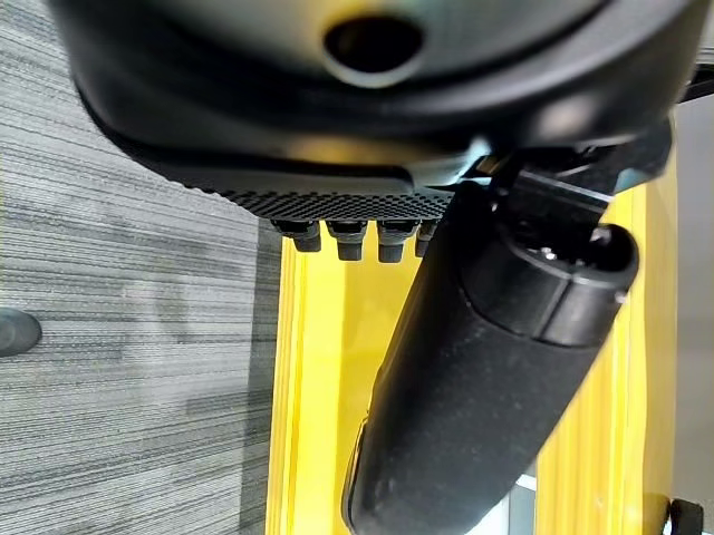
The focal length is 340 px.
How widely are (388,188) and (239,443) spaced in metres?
0.718

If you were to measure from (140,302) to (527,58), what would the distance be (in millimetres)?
640

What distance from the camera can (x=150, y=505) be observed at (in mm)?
547

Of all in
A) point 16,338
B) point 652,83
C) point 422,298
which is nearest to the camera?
point 652,83

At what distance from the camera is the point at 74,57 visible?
0.153 ft

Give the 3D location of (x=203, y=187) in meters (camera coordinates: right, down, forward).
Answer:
(-0.033, -0.018, 0.067)

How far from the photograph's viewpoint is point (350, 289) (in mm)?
564

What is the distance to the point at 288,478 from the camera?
1.620 ft

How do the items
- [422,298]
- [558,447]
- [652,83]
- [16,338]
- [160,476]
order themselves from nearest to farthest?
1. [652,83]
2. [422,298]
3. [558,447]
4. [16,338]
5. [160,476]

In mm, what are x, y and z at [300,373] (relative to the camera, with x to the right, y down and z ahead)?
(-106, 140, 505)

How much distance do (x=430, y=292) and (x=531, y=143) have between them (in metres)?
0.031

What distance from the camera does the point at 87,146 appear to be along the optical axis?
0.501 m

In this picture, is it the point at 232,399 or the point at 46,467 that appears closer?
the point at 46,467

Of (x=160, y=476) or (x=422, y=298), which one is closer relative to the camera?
(x=422, y=298)

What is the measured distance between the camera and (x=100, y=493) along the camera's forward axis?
50.3cm

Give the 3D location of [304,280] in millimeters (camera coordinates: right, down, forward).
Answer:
(-103, 0, 510)

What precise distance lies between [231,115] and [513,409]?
72 mm

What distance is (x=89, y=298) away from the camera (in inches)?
19.70

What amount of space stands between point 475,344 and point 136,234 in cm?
62.8

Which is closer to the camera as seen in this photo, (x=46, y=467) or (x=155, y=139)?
(x=155, y=139)

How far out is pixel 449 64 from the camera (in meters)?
0.044

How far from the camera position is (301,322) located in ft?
1.674

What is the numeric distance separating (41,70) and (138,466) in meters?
0.602
